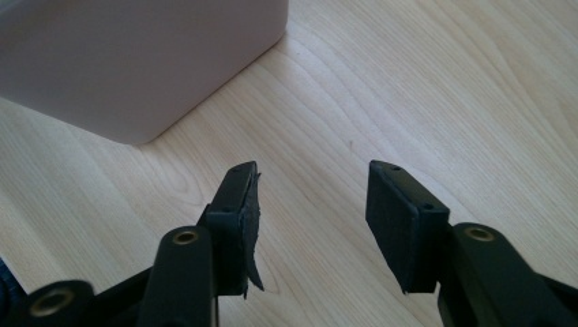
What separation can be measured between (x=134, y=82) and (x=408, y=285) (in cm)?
14.2

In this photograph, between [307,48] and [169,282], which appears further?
[307,48]

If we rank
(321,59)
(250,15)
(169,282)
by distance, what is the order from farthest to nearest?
1. (321,59)
2. (250,15)
3. (169,282)

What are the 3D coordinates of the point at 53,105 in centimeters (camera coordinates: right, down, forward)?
(-9.8, -2.4, 12.3)

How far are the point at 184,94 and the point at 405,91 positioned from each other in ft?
0.493

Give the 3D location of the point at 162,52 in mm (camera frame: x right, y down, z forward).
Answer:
(-59, -52, 138)

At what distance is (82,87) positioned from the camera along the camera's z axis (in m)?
0.123

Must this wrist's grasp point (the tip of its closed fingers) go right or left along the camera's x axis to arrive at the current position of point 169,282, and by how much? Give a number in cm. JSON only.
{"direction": "left", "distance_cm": 3.1}

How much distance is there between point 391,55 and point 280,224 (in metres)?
0.146

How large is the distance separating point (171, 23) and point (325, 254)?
15.5cm

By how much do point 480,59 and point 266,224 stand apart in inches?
7.71

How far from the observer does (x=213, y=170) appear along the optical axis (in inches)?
7.91

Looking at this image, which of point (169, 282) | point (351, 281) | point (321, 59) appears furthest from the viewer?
point (321, 59)

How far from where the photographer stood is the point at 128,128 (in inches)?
6.72

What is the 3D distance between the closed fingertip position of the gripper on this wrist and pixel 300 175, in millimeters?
88

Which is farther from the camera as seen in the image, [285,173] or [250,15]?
[285,173]

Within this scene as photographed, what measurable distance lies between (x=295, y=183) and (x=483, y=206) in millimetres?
128

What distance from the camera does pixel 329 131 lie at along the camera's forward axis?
0.206 metres

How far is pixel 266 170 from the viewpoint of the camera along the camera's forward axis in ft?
0.659

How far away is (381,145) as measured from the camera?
0.205 m

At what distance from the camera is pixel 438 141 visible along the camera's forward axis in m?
0.206

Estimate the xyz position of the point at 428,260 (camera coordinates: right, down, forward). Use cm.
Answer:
(3.5, 2.4, 7.3)

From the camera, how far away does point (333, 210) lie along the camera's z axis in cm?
19.7

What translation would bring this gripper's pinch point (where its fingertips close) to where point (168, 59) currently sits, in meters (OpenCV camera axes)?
(-0.068, -0.058, 0.032)

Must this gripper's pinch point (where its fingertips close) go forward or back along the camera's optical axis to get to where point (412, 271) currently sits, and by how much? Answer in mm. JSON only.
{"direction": "back", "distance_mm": 38}

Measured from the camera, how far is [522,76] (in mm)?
214

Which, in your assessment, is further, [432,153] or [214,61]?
[432,153]
